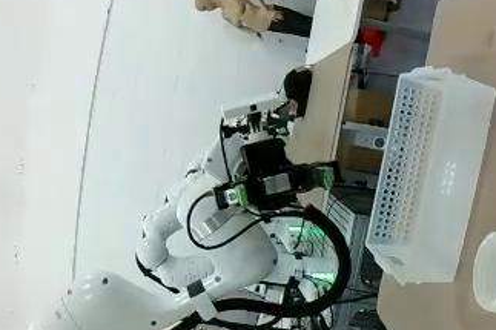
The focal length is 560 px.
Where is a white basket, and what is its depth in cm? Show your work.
Location: (429, 250)
Edge pixels: (406, 281), (450, 71)
Size in pixels = √((450 - 406)² + (281 - 71)²) = 215 px
Physical size ≈ 27.4 cm
Depth = focal length × physical size / size in pixels = 560 × 27.4 / 215 = 71.4 cm
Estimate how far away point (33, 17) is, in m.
3.659
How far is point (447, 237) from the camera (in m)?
0.718
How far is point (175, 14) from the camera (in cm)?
388.6
